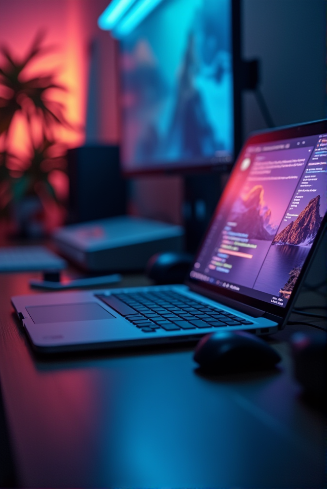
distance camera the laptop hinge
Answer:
It's about 907 mm away.
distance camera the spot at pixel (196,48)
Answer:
It's about 1280 mm away.
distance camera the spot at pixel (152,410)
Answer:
It's about 654 mm away.
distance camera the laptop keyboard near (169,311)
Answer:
It's about 869 mm away.
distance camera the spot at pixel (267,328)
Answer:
It's about 817 mm away.
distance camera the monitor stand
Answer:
It's about 1391 mm away.
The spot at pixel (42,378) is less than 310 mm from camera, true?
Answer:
no
